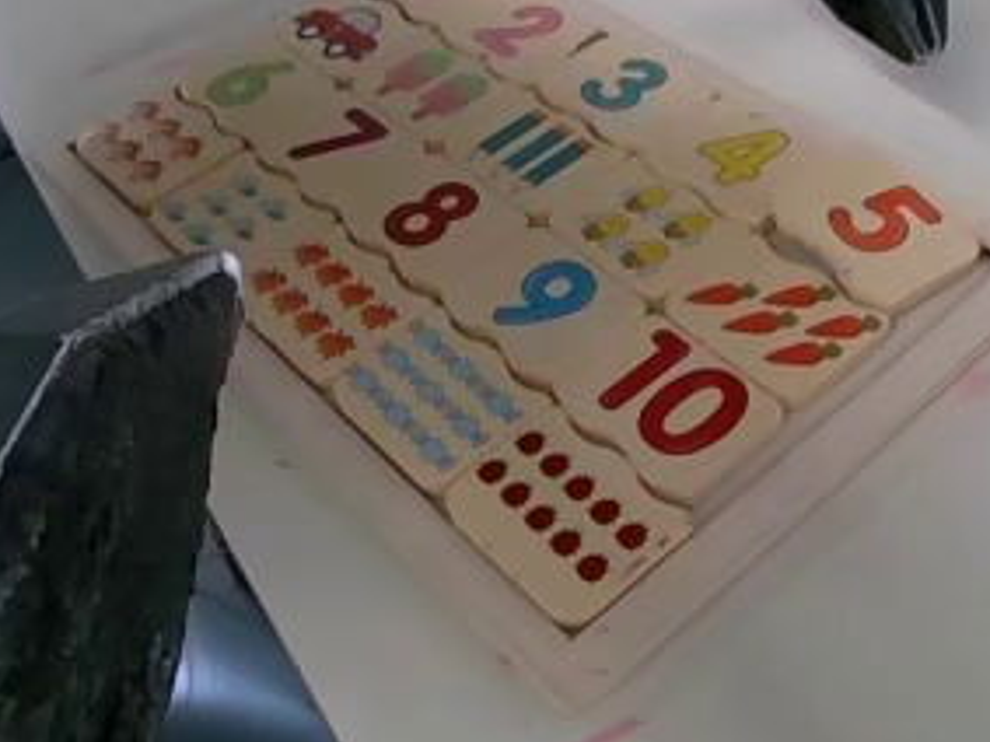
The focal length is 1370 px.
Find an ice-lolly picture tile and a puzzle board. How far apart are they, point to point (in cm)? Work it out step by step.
Ice-lolly picture tile: at (554, 505), depth: about 23.3 cm
Puzzle board: at (592, 306), depth: about 26.5 cm
Gap across the image: about 3.3 cm
Depth gap = 26.5 - 23.3 = 3.2 cm
Straight-line distance = sqrt(gap across the image^2 + depth gap^2) = sqrt(3.3^2 + 3.2^2) = 4.6 cm
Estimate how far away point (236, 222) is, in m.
0.30
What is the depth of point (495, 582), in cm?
22.6
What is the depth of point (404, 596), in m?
0.23
